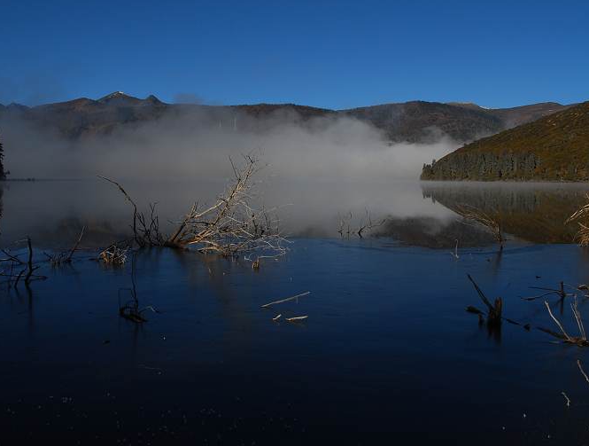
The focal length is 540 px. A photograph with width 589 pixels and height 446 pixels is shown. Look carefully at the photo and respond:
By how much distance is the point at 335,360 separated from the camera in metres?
10.0

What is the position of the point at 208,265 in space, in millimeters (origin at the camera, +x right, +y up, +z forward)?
(-3144, -1540, 20171)

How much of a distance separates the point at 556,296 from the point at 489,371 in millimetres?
6710

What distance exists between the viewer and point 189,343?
36.3 feet

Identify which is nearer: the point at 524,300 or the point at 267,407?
the point at 267,407

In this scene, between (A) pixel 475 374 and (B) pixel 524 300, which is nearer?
(A) pixel 475 374

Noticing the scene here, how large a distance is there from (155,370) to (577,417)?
263 inches

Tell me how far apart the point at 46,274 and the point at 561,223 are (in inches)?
1183

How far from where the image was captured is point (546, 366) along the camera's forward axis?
959 centimetres

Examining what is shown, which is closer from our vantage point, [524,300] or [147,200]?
[524,300]

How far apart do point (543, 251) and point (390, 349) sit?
15.6 m

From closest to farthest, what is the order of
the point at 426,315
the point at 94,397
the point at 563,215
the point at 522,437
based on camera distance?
the point at 522,437
the point at 94,397
the point at 426,315
the point at 563,215

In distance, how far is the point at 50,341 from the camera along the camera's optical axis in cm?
1122

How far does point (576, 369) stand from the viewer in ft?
31.0

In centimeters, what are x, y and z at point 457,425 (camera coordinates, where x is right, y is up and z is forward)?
(224, -275, 747)

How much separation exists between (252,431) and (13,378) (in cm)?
448

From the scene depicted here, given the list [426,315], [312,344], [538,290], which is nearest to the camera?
[312,344]

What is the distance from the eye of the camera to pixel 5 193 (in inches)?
2569

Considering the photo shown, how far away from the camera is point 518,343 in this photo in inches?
428

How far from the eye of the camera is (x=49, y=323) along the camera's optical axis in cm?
1256

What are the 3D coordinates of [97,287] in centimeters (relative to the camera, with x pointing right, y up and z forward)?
(-569, -185, 1612)

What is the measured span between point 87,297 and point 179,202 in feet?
119

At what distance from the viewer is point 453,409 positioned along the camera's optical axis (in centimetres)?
796
